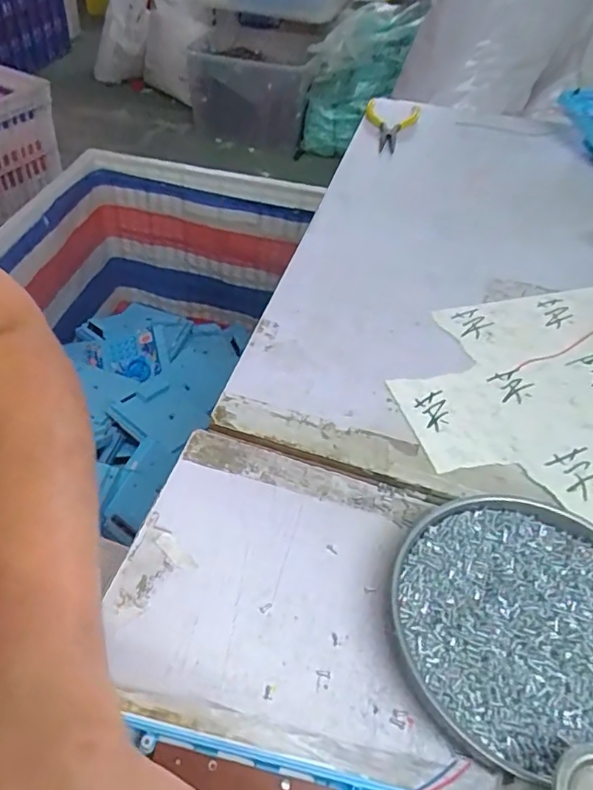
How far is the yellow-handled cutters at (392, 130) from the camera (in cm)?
68.3
